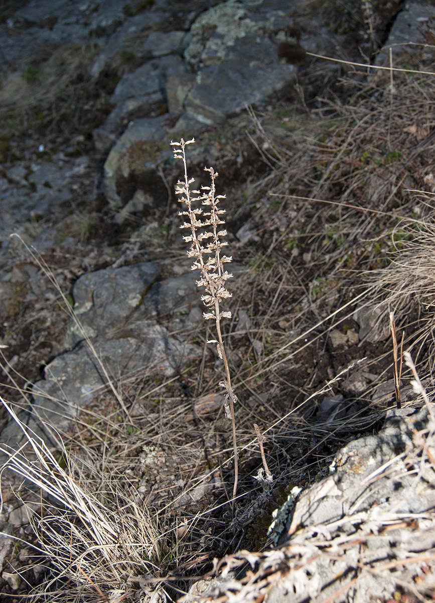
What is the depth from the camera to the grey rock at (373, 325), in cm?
229.9
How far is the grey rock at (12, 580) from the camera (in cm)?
197.2
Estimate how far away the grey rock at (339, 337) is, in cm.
240.2
